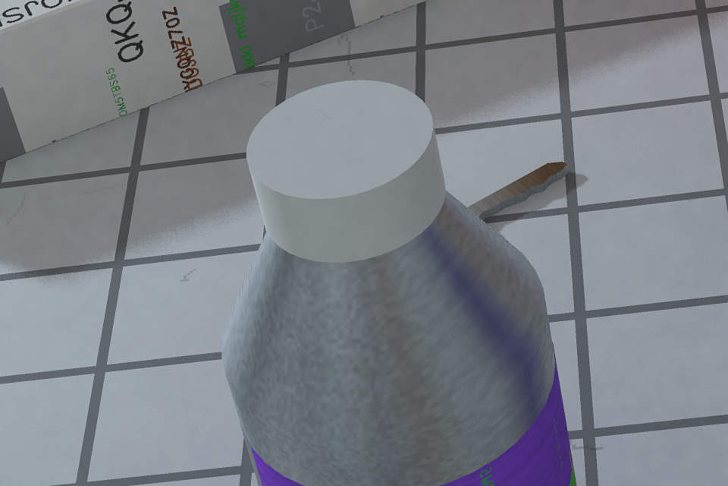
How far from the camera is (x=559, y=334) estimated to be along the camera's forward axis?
0.496m

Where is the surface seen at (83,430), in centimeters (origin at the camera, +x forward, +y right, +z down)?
(49.9, -6.4, 4.3)

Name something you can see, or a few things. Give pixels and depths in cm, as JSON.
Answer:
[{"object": "bottle", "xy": [385, 312], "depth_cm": 34.8}]

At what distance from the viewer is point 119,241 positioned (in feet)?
1.802

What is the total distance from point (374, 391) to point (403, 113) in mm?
44

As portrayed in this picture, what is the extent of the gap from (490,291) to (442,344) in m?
0.013

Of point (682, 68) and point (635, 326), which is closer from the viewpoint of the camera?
point (635, 326)

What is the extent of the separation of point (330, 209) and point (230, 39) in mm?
257

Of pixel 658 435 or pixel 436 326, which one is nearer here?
pixel 436 326

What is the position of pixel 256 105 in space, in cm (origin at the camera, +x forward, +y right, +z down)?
(58.3, -2.8, -3.6)

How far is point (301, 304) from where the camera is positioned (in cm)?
35.1

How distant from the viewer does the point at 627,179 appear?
53.3cm

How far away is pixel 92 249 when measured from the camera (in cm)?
54.9

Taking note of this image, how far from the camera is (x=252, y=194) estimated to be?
55.5 cm

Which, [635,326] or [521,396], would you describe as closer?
[521,396]

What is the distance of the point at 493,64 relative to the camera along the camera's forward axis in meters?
0.578

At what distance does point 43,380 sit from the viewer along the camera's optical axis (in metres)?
0.515
